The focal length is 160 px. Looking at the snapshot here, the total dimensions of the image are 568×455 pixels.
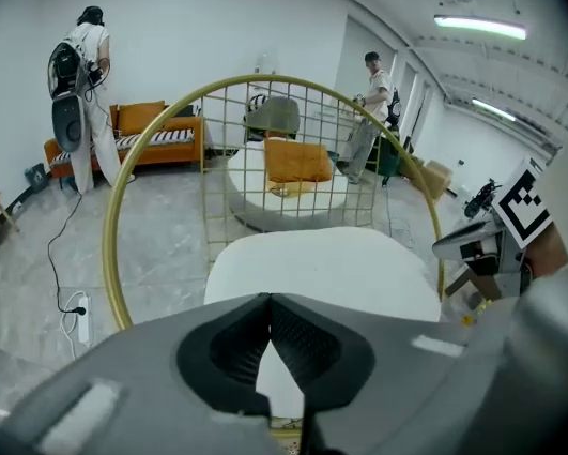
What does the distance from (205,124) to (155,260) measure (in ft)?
5.821

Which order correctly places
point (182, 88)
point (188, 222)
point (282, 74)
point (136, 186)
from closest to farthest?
point (188, 222) < point (136, 186) < point (182, 88) < point (282, 74)

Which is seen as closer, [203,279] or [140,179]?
[203,279]

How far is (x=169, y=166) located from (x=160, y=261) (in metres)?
1.331

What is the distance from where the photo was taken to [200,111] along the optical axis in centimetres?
148.5

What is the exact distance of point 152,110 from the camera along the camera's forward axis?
1103 millimetres

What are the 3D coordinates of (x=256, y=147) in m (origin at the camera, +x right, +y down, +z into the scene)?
(-0.211, -0.634, 1.167)

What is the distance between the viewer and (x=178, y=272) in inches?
25.27

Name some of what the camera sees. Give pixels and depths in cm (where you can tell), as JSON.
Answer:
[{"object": "round chair", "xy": [273, 78]}, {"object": "orange sofa", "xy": [140, 122], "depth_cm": 108.1}]

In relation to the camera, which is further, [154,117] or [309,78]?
[309,78]

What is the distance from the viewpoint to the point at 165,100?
3.986 ft

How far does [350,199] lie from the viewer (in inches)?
65.62

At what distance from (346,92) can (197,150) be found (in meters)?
2.428

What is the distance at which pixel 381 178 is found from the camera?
8.961 feet

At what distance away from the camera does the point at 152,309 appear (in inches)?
18.90

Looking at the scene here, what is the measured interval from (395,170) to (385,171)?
0.433m

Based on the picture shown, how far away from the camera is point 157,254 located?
0.673 m

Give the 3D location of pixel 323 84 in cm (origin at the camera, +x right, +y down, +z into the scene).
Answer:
(62.5, -204.0, 181.8)
